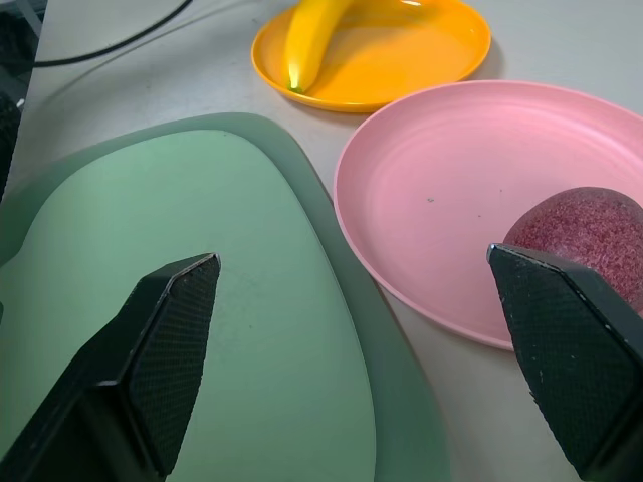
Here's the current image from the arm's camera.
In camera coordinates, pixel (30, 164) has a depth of 30.7 cm.
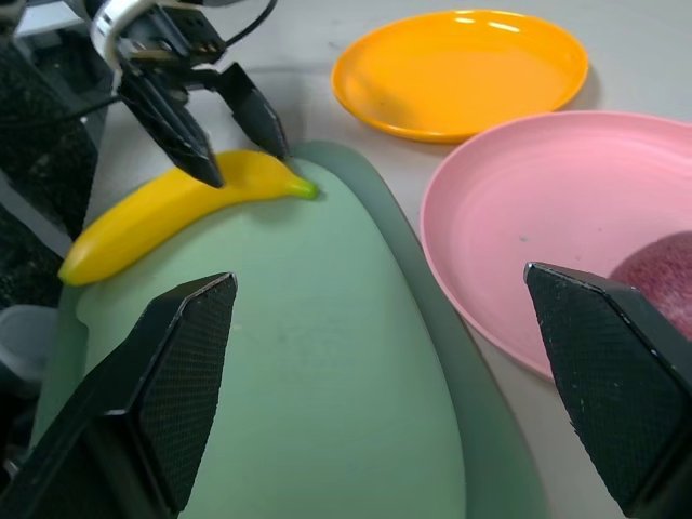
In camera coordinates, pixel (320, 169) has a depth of 29.9 cm.
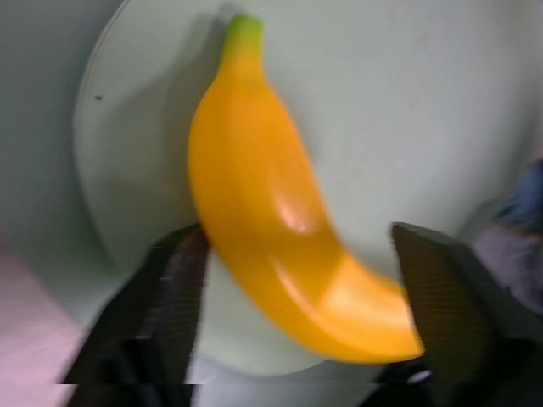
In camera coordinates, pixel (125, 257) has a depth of 9.1 cm.
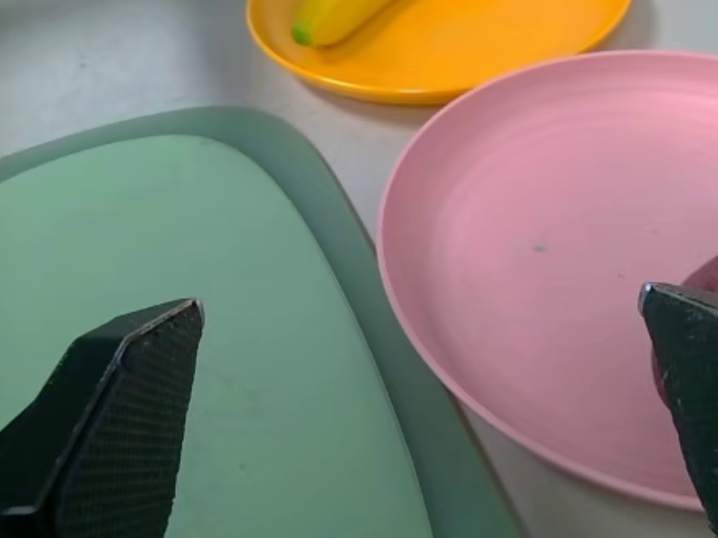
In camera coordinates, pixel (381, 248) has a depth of 21.6 cm.
